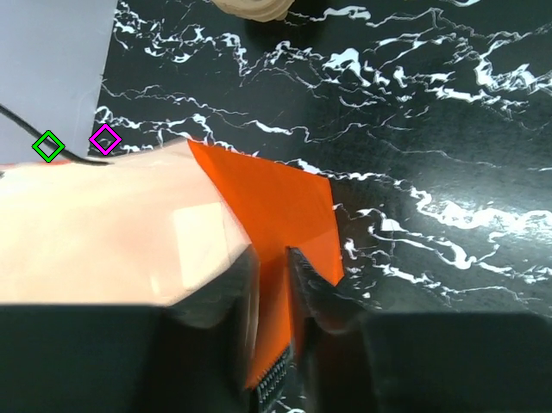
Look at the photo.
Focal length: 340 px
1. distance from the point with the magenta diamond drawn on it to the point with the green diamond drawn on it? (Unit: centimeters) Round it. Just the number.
7
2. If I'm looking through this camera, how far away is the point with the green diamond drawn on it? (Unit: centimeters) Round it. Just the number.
45
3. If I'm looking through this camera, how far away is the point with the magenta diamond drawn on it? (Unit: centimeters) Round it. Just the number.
50
